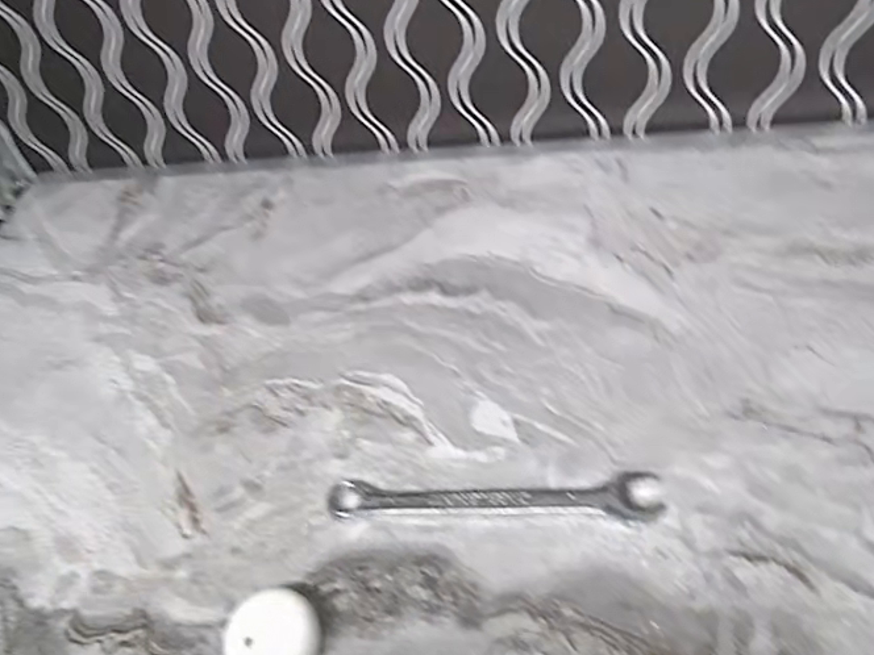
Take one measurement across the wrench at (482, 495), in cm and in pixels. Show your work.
Real span ~ 17.8 cm
Endpoints: (329, 495), (662, 495)
Span in the image = 662 - 329 = 333 px
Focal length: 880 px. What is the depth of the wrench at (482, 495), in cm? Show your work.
Depth = focal length * real span / span in the image = 880 * 17.8 / 333 = 47.0 cm
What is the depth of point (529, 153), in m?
0.632
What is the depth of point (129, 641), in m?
0.481
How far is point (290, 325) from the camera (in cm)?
59.2
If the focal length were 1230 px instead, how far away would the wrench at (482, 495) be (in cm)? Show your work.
Depth = focal length * real span / span in the image = 1230 * 17.8 / 333 = 65.7 cm
